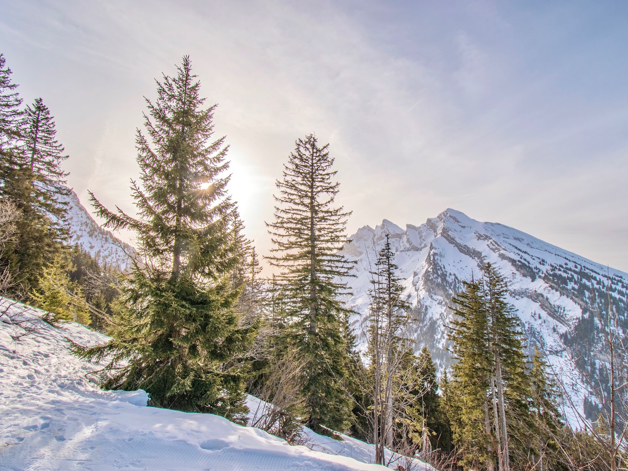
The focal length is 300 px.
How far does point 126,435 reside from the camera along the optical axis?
14.1 feet

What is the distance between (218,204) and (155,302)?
3179 millimetres

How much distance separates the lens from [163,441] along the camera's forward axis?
14.1 ft

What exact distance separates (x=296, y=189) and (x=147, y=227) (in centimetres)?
808

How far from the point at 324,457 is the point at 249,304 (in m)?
11.2

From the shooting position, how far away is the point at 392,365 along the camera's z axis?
593cm

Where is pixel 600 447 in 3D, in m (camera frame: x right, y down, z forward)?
(3.92, 2.90, 4.12)

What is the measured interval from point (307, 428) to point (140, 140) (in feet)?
38.1

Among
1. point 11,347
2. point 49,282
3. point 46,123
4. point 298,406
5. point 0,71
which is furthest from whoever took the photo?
point 46,123

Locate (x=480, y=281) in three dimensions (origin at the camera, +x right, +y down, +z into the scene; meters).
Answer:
(9.85, 2.70, 17.84)

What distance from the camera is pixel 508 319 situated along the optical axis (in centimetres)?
1612

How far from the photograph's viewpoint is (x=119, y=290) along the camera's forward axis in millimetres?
7476

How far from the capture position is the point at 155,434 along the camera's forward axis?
14.5 feet

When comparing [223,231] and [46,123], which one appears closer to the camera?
[223,231]

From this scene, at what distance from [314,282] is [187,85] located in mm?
9063

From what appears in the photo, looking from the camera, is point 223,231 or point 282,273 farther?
point 282,273

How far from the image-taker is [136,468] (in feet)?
12.0

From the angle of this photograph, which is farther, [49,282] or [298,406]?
[49,282]

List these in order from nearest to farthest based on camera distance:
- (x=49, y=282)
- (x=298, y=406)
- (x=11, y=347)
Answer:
(x=11, y=347) < (x=298, y=406) < (x=49, y=282)

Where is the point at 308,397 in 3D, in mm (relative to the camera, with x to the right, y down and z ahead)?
(-223, 6895, 12756)

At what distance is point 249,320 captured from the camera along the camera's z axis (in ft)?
43.0

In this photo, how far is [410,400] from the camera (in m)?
5.73

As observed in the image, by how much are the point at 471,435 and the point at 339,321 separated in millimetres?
11562
